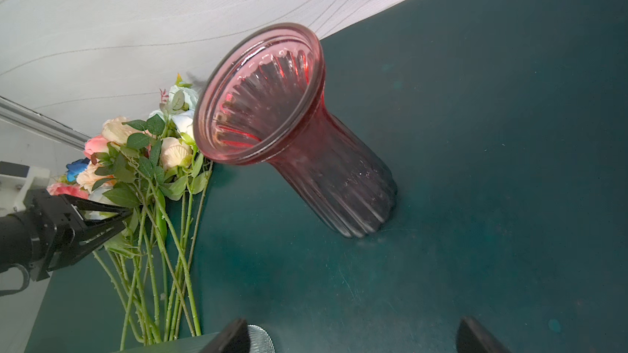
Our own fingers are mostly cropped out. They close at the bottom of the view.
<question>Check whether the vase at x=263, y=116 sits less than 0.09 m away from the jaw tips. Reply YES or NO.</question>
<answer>NO</answer>
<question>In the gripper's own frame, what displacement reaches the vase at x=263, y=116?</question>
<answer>0.071 m to the left, 0.050 m up, 0.144 m forward</answer>
